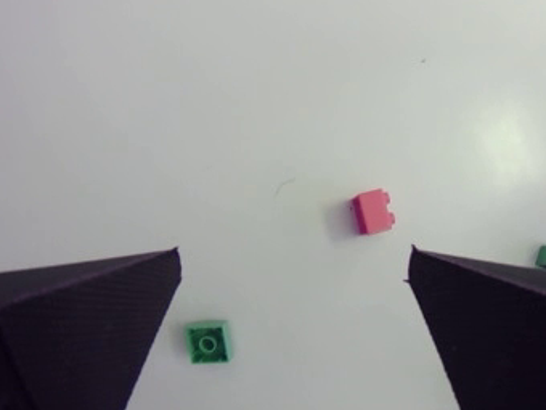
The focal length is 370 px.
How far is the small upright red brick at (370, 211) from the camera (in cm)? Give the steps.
True size: about 3.1 cm
Edges: (366, 192), (376, 233)
Apparent size = sqrt((376 - 366)^2 + (233 - 192)^2) = 42 px
Depth = focal length * true size / apparent size = 370 * 3.1 / 42 = 27.3 cm
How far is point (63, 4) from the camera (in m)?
0.341
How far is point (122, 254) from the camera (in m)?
0.287
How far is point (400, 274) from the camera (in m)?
0.280
